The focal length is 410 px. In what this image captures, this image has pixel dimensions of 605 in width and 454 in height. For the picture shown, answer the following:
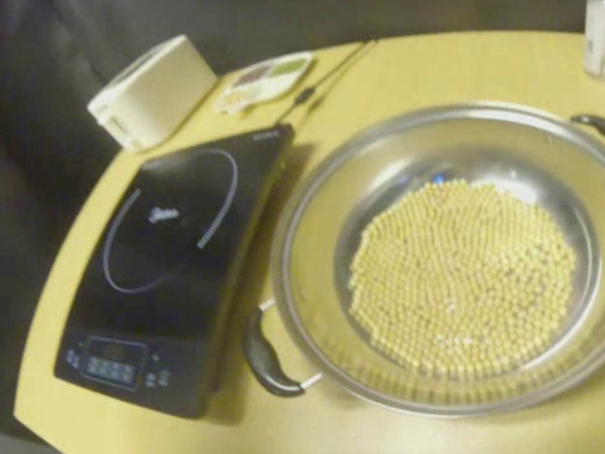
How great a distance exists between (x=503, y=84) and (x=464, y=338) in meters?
0.386

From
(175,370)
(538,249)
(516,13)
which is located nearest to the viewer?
(538,249)

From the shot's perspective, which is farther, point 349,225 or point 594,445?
point 349,225

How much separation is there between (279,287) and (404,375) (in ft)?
0.395

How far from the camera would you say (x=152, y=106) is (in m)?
0.697

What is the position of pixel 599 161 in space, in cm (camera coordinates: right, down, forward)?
(21.2, -6.9, 24.2)

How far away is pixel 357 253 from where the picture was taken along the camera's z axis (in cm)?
36.6

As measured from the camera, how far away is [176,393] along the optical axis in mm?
321

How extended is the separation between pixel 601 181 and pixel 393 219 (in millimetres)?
190

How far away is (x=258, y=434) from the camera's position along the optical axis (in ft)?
1.023

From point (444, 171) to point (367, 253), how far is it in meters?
0.115

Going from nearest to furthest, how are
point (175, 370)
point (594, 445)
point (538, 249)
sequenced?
point (594, 445) < point (538, 249) < point (175, 370)

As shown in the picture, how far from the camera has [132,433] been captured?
38.8cm

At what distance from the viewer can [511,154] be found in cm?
32.8

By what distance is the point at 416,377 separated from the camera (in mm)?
257

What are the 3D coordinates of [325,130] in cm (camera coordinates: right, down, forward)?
(2.1, -14.6, 53.1)

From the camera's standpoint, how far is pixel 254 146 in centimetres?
47.7

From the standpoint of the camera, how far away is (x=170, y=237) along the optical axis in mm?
448

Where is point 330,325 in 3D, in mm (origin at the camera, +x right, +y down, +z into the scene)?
(20, 85, 305)

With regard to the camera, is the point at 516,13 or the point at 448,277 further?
the point at 516,13

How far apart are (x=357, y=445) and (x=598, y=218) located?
27.7cm

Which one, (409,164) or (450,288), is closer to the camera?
(450,288)

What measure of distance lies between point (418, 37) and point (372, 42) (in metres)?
0.082
